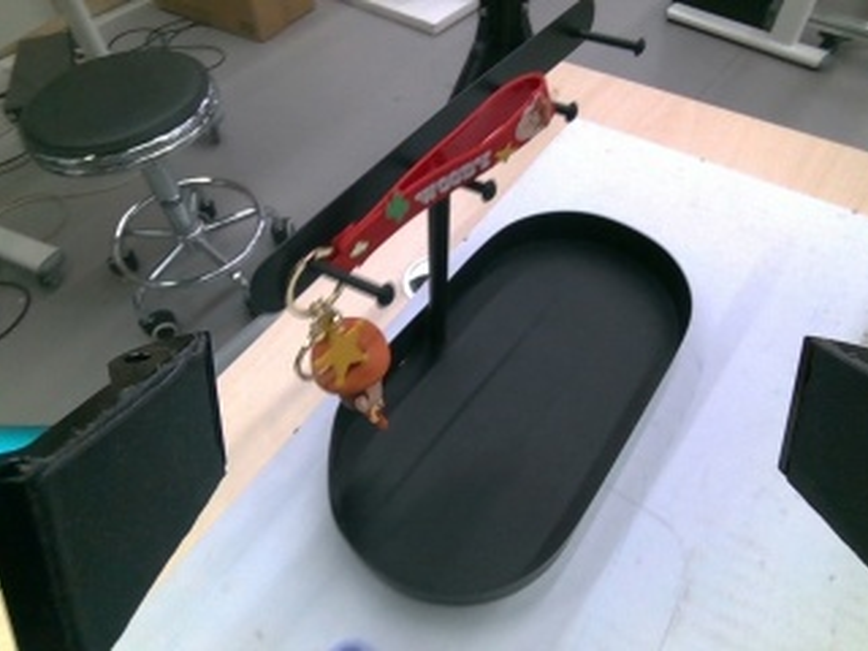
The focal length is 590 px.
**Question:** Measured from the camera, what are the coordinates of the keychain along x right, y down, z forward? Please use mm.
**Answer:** (-3, -59, 224)

